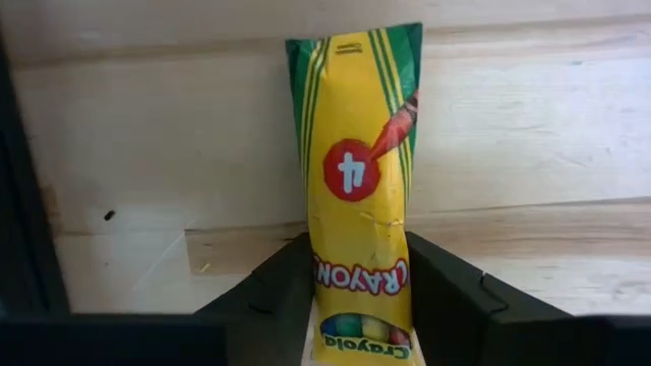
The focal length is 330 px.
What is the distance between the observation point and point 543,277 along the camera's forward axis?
0.357 ft

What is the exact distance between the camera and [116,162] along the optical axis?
100 mm

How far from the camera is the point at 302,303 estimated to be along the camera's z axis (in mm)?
80

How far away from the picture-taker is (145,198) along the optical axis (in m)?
0.102

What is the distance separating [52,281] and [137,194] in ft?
0.134

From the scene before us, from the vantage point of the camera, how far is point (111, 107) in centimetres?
9.6

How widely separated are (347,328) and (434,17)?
0.292 ft

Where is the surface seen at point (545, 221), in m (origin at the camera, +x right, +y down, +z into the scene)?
(0.070, 0.011, 0.105)

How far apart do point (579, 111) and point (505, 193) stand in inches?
1.27

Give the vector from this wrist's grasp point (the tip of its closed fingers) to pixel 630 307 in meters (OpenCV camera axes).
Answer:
(0.093, 0.022, 0.002)

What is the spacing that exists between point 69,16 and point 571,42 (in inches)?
5.60

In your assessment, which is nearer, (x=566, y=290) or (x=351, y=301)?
(x=351, y=301)

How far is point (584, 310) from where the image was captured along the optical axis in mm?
111

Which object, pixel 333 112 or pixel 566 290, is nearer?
pixel 333 112

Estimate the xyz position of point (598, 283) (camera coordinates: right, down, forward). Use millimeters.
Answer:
(91, 33, 110)

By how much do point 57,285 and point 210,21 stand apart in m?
0.097

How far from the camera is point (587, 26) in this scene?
93mm

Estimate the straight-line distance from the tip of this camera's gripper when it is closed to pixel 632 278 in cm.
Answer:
9.3

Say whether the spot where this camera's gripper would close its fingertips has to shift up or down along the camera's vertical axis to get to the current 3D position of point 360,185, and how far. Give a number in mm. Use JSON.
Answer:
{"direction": "up", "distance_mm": 19}

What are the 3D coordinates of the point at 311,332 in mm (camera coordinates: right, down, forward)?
(-5, 46, 103)

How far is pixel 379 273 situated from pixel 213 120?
0.064m

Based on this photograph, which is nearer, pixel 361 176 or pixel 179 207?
pixel 361 176

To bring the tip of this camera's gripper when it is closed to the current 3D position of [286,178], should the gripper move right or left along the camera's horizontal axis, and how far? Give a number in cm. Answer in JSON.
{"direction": "left", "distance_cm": 2.3}

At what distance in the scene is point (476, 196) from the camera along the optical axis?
10.2 centimetres

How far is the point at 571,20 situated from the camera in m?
0.092
